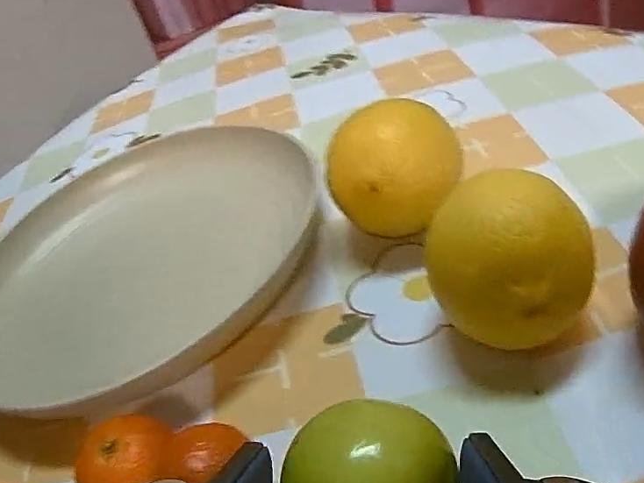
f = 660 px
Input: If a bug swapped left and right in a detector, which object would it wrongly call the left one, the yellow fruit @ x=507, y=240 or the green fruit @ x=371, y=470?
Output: the yellow fruit
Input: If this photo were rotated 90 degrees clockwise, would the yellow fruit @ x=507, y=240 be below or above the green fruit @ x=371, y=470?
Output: below
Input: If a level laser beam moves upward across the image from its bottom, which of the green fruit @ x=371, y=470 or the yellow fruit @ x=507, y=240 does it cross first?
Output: the green fruit
